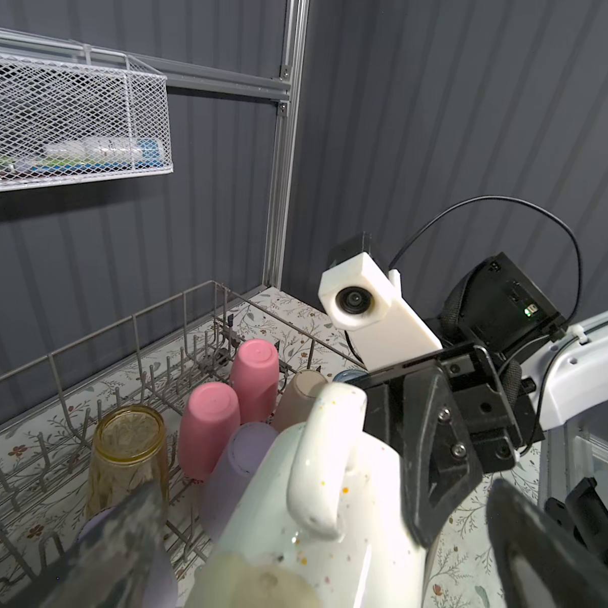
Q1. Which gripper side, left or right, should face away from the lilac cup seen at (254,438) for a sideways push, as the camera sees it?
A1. Right

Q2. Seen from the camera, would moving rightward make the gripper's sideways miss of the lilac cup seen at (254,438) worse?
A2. Yes

